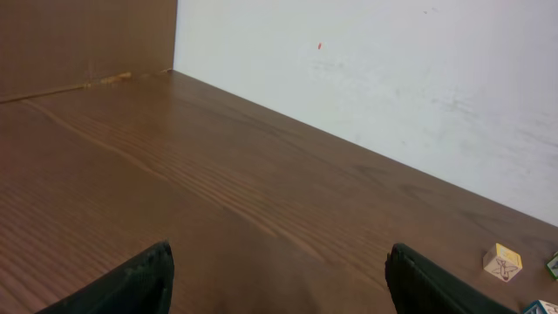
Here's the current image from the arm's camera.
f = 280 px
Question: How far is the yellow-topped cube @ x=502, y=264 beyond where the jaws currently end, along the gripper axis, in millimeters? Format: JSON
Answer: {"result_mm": 192}

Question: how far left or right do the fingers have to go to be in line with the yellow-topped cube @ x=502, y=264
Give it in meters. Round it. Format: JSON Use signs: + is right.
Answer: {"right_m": 0.28}

